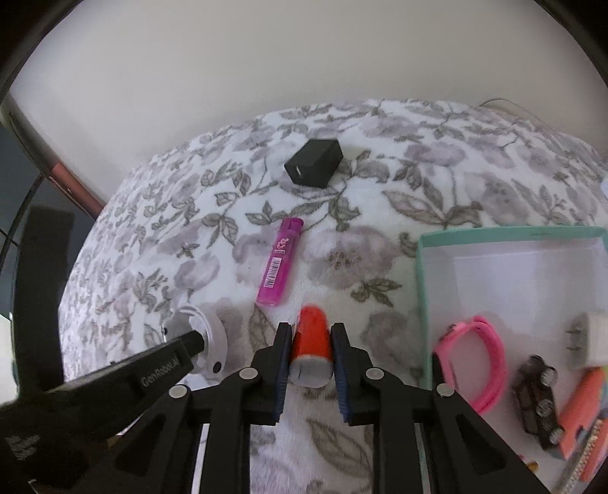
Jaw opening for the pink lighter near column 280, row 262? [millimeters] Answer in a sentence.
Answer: A gripper closing on the pink lighter near column 280, row 262 needs an opening of about 21 mm.
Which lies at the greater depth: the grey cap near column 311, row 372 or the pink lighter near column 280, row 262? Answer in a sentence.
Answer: From the camera's viewpoint, the farther of the grey cap near column 311, row 372 and the pink lighter near column 280, row 262 is the pink lighter.
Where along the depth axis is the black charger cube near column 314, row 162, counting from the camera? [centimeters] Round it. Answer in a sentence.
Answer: The black charger cube near column 314, row 162 appears at a camera distance of 21 cm.
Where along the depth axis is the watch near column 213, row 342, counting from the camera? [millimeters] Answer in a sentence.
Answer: The watch near column 213, row 342 has a depth from the camera of 149 mm.
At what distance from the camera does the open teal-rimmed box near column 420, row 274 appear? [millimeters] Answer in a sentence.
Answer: Seen from the camera, the open teal-rimmed box near column 420, row 274 lies at a depth of 142 mm.
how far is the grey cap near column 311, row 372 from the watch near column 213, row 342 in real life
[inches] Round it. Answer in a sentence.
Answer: Taking depth into account, the watch near column 213, row 342 and the grey cap near column 311, row 372 are 4 in apart.
